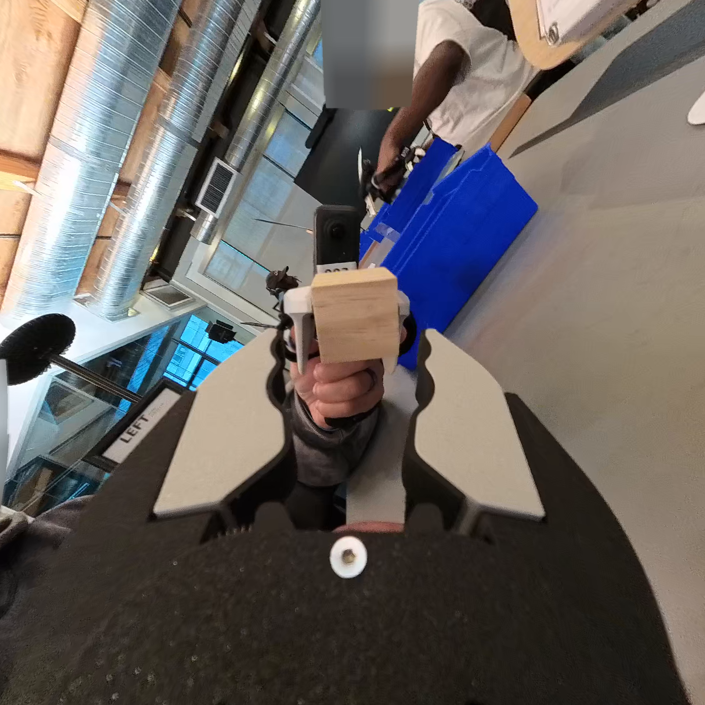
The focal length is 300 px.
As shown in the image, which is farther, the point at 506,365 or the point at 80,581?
the point at 506,365

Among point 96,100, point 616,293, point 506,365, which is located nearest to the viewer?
point 616,293

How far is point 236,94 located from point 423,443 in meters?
5.506

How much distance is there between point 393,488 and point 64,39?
12.511 ft

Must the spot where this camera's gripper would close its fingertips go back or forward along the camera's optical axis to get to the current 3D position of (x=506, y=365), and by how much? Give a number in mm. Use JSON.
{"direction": "forward", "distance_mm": 123}

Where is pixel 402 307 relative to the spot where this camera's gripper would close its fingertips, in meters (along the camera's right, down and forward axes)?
(0.029, -0.015, 0.022)

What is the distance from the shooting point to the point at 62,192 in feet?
7.459

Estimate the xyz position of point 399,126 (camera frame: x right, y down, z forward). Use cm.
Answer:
(13.9, -67.1, 87.8)

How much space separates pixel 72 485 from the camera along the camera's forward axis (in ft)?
12.302

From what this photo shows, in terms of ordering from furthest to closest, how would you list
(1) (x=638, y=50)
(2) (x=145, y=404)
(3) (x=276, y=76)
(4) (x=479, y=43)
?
(3) (x=276, y=76), (4) (x=479, y=43), (2) (x=145, y=404), (1) (x=638, y=50)

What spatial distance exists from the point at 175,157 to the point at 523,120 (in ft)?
11.071

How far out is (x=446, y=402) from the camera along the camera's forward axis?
0.086 m

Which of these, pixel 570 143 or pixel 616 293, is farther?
pixel 570 143

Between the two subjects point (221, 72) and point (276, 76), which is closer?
point (221, 72)

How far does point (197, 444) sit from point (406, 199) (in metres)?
0.989

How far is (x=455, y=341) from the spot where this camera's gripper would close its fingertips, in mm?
264

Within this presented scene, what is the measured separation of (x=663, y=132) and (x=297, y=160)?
536.9cm

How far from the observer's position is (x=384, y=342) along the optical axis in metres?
0.144

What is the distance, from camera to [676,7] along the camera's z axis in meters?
0.356

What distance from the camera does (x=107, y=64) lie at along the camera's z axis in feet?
6.548

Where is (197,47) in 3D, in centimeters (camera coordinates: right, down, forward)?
(-132.3, -259.7, 252.2)

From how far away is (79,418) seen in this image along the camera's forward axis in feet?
11.816

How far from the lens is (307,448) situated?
0.372 m

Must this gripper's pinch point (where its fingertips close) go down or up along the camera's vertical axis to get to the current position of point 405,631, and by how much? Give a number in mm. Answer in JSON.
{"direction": "down", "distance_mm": 49}

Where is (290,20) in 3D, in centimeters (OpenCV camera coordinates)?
(-74.0, -395.1, 351.8)

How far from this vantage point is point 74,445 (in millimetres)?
3639

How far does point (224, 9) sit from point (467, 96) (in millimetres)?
2832
